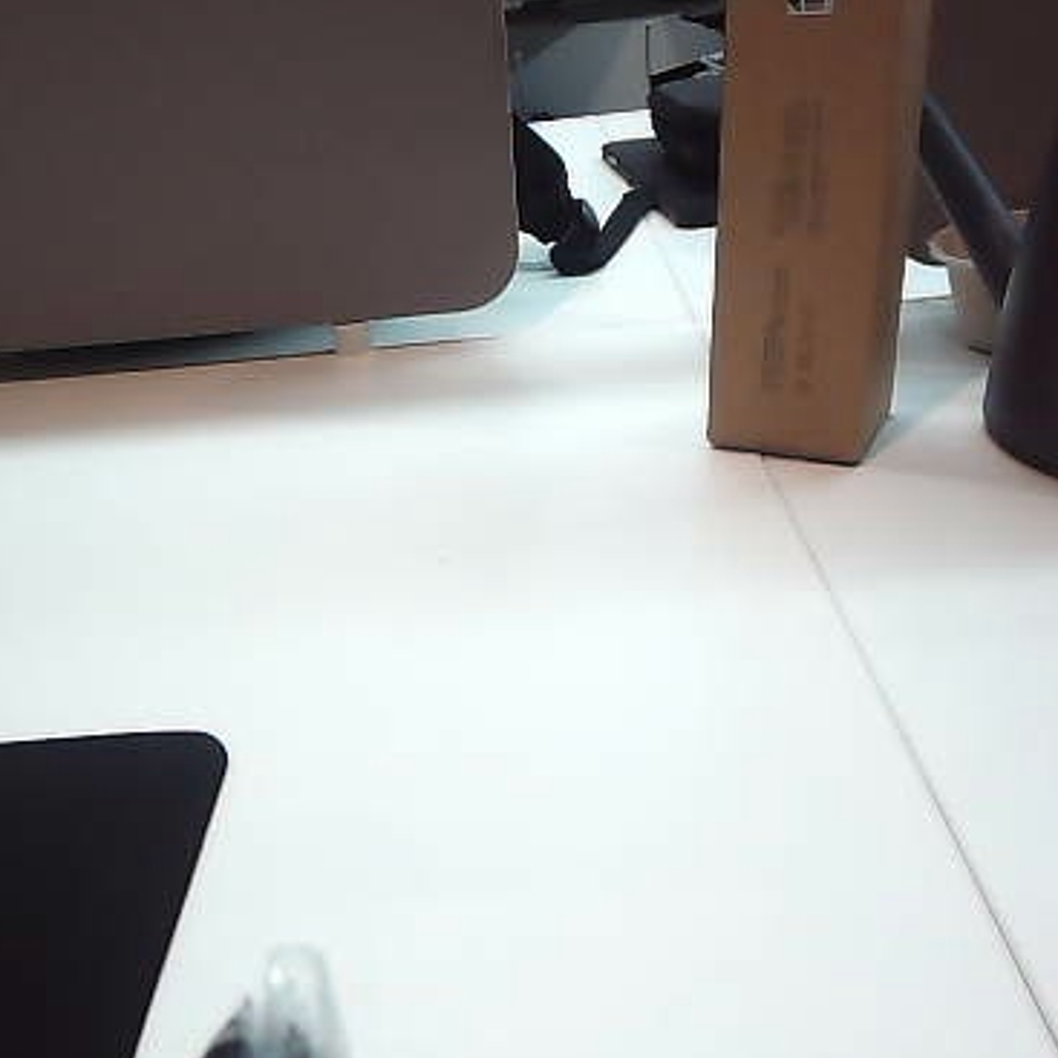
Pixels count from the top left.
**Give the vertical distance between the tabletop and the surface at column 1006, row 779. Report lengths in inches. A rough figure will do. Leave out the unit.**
0

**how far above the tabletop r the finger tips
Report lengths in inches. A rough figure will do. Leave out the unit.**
7

